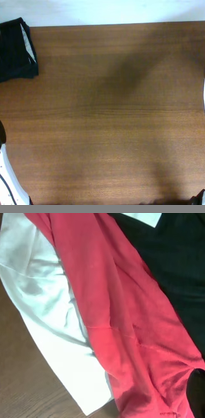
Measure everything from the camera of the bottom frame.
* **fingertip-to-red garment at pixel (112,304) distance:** 13.0 cm
